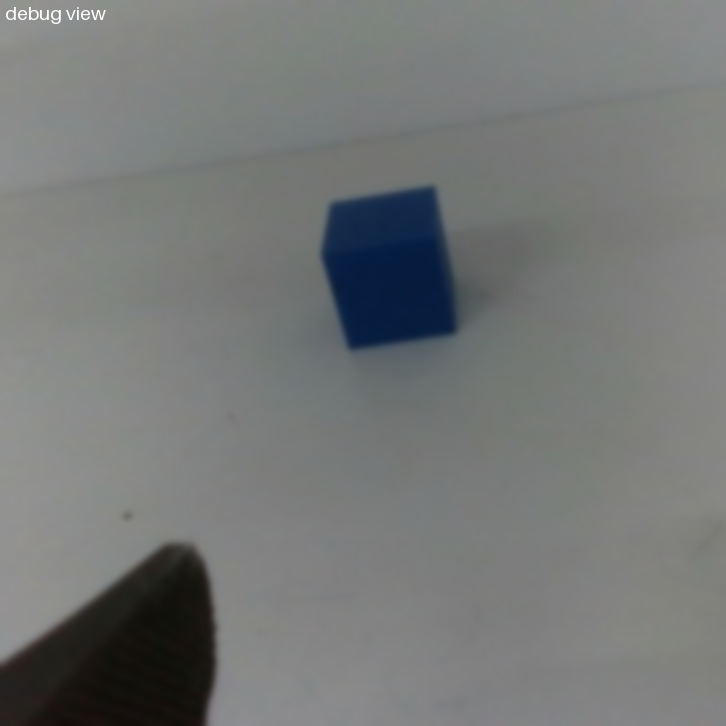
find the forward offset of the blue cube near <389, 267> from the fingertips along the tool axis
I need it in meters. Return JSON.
{"estimate_m": 0.287}
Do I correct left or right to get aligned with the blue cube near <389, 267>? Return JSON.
{"estimate": "left"}
